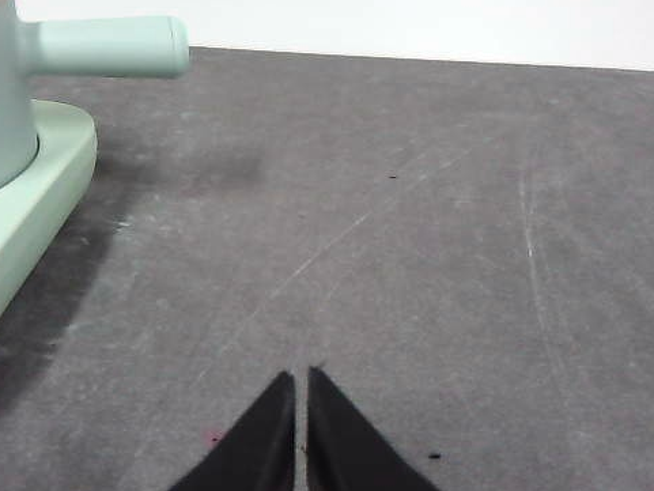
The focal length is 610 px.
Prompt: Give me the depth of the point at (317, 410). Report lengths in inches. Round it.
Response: ~4 inches

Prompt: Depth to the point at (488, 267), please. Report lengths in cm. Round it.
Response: ~37 centimetres

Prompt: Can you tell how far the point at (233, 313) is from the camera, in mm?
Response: ~318 millimetres

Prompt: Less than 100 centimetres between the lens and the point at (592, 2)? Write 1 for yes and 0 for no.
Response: 1

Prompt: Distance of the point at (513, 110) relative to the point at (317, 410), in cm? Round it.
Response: ~54 centimetres

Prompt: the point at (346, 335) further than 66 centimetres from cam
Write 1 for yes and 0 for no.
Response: 0

